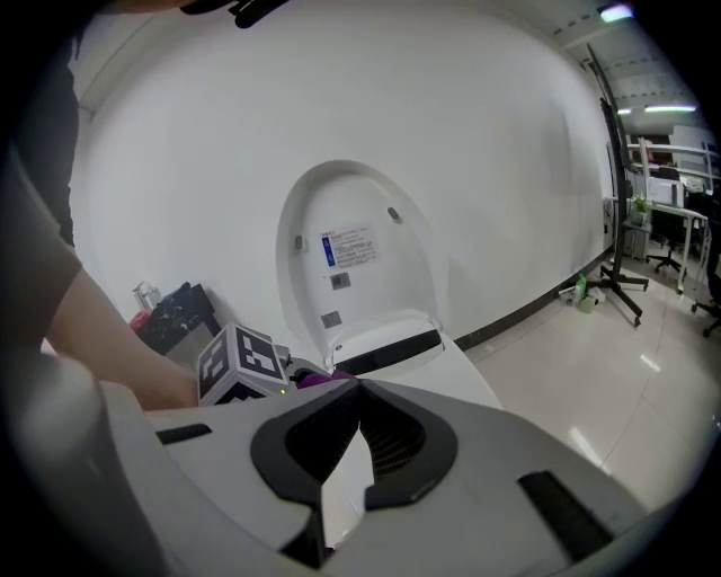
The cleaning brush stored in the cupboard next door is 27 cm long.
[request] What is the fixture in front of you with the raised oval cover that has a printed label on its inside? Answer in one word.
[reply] Toilet
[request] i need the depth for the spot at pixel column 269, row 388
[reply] Roughly 12.5 centimeters.
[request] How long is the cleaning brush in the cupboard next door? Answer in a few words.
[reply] 27 cm
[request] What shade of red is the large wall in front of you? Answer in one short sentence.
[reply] The wall isn't red; it is white.
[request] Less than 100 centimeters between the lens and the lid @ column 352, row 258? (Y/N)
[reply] Y.
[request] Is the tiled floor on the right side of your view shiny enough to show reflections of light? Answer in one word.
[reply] Yes
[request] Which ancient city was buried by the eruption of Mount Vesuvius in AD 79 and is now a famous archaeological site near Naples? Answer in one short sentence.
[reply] The city was Pompeii.
